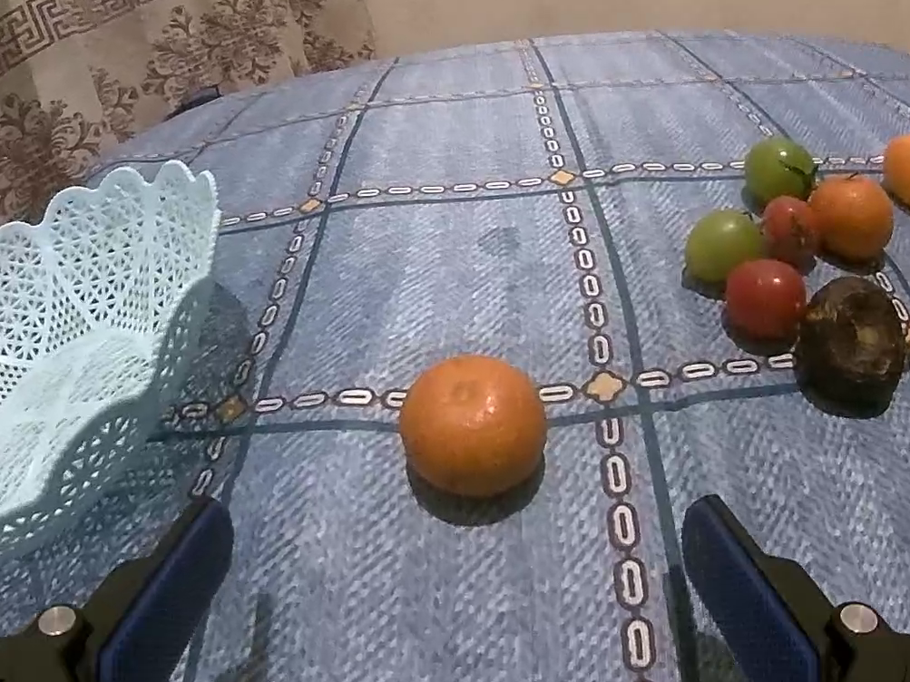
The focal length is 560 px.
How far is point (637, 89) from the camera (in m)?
0.324
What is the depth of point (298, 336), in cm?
20.5
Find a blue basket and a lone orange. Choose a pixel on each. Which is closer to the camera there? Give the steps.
Blue basket: at (14, 378), depth ≈ 21.4 cm
Lone orange: at (474, 425), depth ≈ 13.3 cm
Depths: 13.3 < 21.4
Closer: lone orange
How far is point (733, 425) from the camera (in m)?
0.149
